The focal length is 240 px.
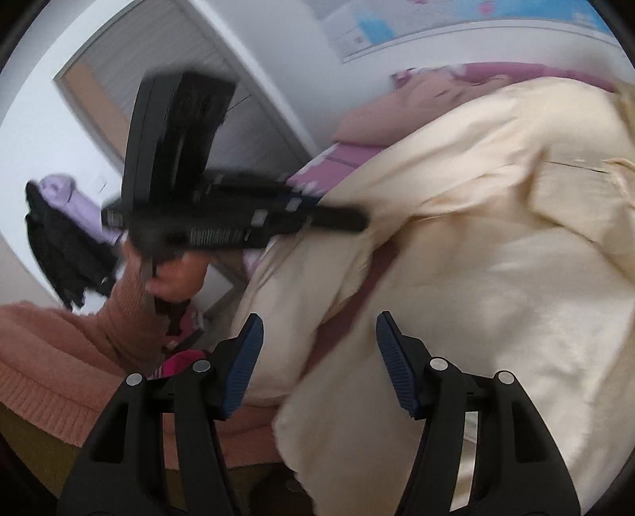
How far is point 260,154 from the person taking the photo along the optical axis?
4.214ft

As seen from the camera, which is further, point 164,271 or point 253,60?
point 253,60

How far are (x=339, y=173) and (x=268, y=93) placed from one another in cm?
103.3

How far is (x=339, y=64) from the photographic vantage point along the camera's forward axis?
0.58 meters

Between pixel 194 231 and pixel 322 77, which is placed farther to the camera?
pixel 322 77

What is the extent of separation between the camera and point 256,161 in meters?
1.31

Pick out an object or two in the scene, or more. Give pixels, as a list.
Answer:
- salmon sleeve (79, 349)

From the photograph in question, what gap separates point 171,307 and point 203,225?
0.367ft

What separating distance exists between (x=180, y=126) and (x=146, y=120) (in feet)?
0.06

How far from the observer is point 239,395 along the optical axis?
7.6 centimetres

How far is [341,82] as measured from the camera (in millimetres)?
662

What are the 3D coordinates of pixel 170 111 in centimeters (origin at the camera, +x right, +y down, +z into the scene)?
(-6.2, -6.2, 7.5)

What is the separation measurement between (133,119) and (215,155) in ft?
4.23

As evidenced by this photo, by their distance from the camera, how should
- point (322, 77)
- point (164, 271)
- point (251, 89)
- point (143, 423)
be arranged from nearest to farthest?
point (143, 423), point (164, 271), point (322, 77), point (251, 89)

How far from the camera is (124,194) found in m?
0.09

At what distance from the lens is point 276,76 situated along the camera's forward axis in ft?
2.99

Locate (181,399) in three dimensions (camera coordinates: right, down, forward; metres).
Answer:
(-0.042, 0.043, 0.058)

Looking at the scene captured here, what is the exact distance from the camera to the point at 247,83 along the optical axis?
37.94 inches
